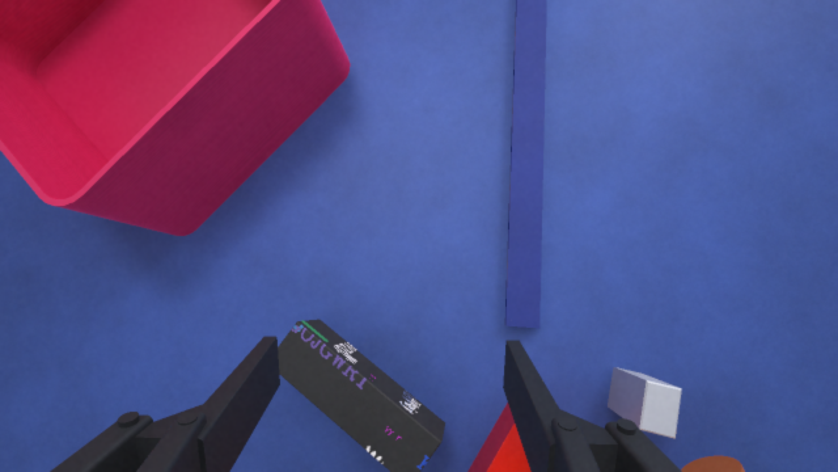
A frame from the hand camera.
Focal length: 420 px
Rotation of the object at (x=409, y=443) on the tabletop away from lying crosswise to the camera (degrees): 37
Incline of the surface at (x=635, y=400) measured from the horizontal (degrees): 90
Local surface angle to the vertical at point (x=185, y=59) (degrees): 90
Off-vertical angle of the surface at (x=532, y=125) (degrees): 90
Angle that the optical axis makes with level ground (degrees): 79
